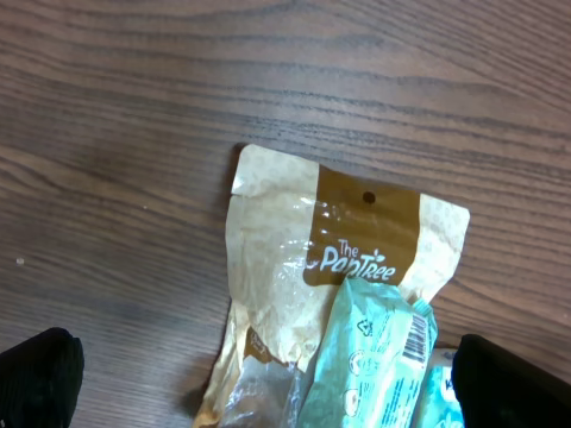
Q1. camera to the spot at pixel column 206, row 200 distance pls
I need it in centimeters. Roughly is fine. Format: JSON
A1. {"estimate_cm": 22}

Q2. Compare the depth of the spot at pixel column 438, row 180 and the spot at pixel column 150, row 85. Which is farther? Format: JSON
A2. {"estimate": "spot at pixel column 438, row 180"}

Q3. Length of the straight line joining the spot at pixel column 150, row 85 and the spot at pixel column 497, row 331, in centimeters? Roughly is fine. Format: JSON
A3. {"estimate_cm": 28}

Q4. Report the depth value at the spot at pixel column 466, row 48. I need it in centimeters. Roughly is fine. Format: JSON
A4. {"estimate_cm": 23}

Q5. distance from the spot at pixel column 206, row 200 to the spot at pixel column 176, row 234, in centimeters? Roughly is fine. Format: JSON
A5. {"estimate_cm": 3}

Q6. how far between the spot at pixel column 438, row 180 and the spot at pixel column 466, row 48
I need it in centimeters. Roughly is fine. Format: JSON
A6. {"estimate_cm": 8}

